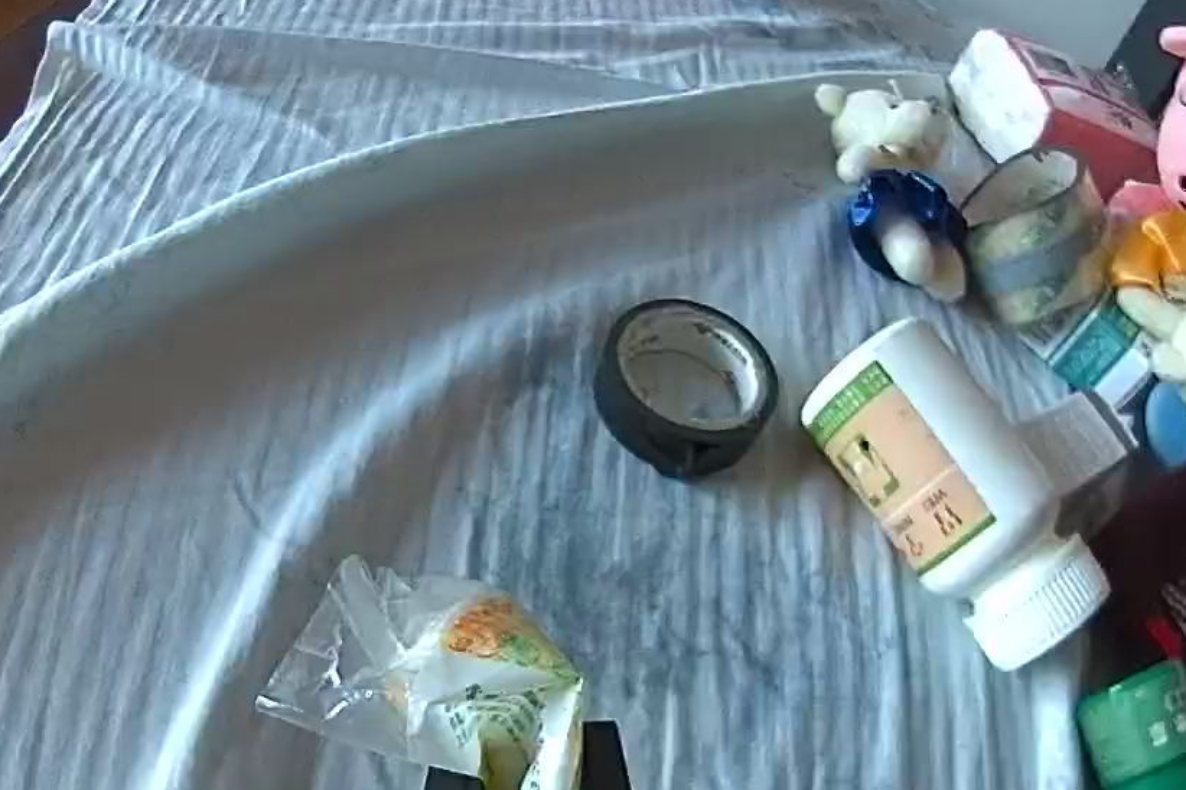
(1) For my lab report, what is the width of the black tape roll in meters? Tell me briefly. Not visible? Then just say "skip".
Solution: Around 0.056 meters across.
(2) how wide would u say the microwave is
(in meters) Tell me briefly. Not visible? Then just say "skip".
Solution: skip
(3) Can the camera see the yellow-green snack packet right now?
Solution: Yep
